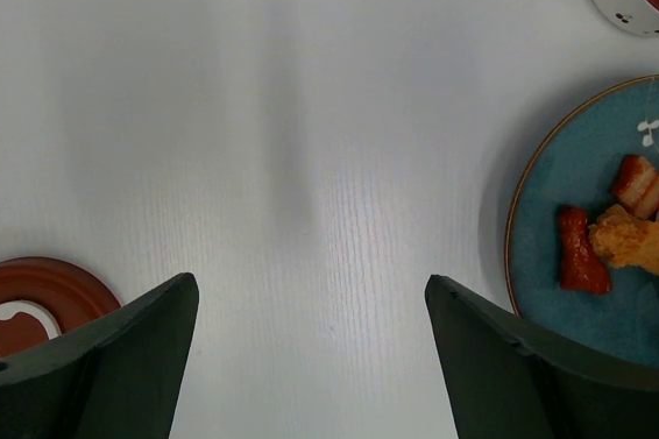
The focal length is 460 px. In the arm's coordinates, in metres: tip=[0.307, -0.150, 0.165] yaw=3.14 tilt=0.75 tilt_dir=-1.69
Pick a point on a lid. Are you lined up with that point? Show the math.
Lid: at (28, 301)
Going straight down, the gripper lands at: (292, 231)
Gap right in the image ≈ -0.164 m
Gap up in the image ≈ -0.041 m
Image right, in the arm's axes = (cos(yaw), sin(yaw)) = (cos(3.14), sin(3.14)) = (-1.000, 0.002)
Image up, in the arm's axes = (-sin(yaw), cos(yaw)) = (-0.002, -1.000)
Move = gap right × image right + gap up × image up = -0.164 × (-1.000, 0.002) + (-0.041) × (-0.002, -1.000) = (0.164, 0.041) m
New position = tip + move = (0.307, -0.150) + (0.164, 0.041) = (0.471, -0.109) m
Distance to move = √(0.164² + 0.041²) = 0.169 m
Lined up (within 0.02 m)? 0.169 ≥ 0.02, so no
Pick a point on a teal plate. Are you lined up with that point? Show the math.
Teal plate: at (633, 324)
Going straight down, the gripper lands at: (292, 231)
Gap right in the image ≈ 0.245 m
Gap up in the image ≈ -0.066 m
Image right, in the arm's axes = (cos(yaw), sin(yaw)) = (cos(3.14), sin(3.14)) = (-1.000, 0.002)
Image up, in the arm's axes = (-sin(yaw), cos(yaw)) = (-0.002, -1.000)
Move = gap right × image right + gap up × image up = 0.245 × (-1.000, 0.002) + (-0.066) × (-0.002, -1.000) = (-0.245, 0.066) m
New position = tip + move = (0.307, -0.150) + (-0.245, 0.066) = (0.062, -0.084) m
Distance to move = √((-0.245)² + 0.066²) = 0.254 m
Lined up (within 0.02 m)? 0.254 ≥ 0.02, so no
